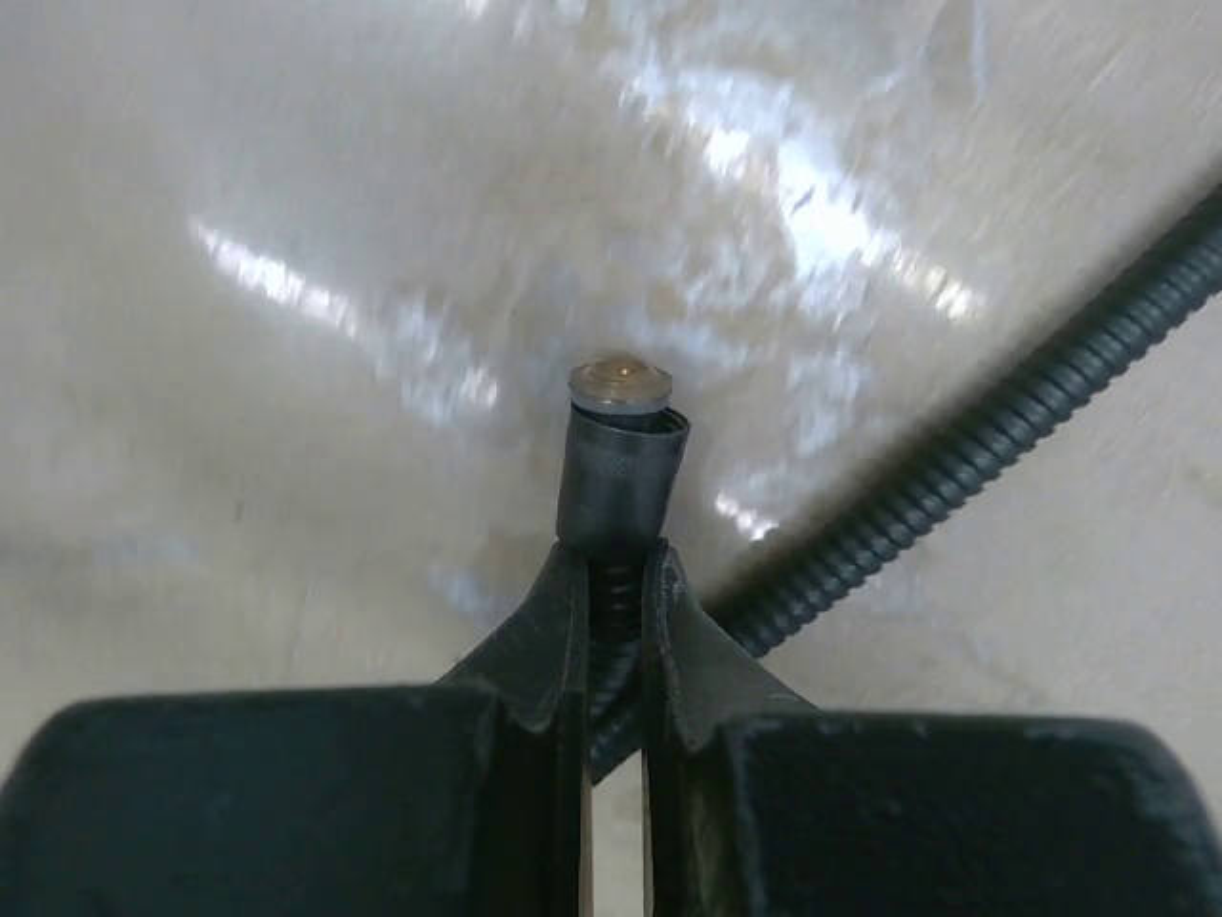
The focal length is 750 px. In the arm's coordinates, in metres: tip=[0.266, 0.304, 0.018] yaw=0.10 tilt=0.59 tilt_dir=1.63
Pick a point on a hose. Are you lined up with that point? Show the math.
Hose: pixel (1173, 277)
Where the gripper would land: (618, 546)
Gap right in the picture: about 0.101 m
Gap up in the picture: about 0.054 m
Picture right, in the arm's axes = (cos(yaw), sin(yaw)) = (cos(0.10), sin(0.10)) = (0.995, 0.100)
Picture up, in the arm's axes = (-sin(yaw), cos(yaw)) = (-0.100, 0.995)
Move = gap right * picture right + gap up * picture up = 0.101 * (0.995, 0.100) + 0.054 * (-0.100, 0.995) = (0.095, 0.064) m
New position = tip + move = (0.266, 0.304) + (0.095, 0.064) = (0.361, 0.368) m
Distance to move = sqrt(0.095^2 + 0.064^2) = 0.115 m
Lined up (within 0.02 m)? 0.115 >= 0.02, so no
